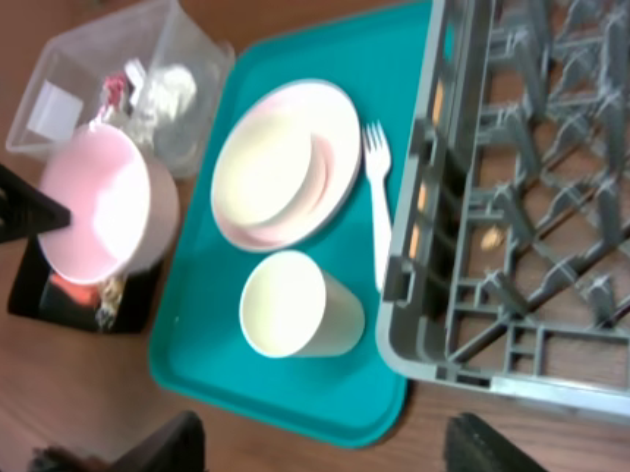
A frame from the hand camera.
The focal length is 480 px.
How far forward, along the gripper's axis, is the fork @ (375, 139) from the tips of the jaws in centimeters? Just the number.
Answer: 37.6
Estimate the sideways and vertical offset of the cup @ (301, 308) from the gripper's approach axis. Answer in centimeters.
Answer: left: 1.8 and down: 9.9
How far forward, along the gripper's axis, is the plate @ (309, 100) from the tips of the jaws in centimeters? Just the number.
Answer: 43.8
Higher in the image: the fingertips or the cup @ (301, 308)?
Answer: the cup @ (301, 308)
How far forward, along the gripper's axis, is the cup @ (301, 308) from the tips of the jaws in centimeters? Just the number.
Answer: 22.1
